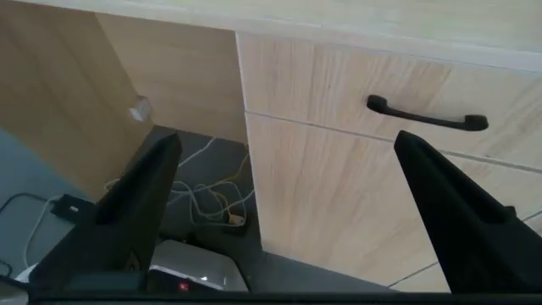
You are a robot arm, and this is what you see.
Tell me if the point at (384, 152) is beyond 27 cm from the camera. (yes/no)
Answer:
Yes
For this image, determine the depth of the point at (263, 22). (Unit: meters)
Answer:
That's 0.295 m.
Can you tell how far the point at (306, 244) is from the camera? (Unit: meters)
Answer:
0.870 m, roughly.
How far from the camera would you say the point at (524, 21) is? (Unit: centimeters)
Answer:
It's about 28.2 cm away.
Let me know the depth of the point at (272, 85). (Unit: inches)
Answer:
Approximately 14.3 in.
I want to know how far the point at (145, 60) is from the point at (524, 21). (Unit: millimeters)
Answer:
It comes to 1131 mm.
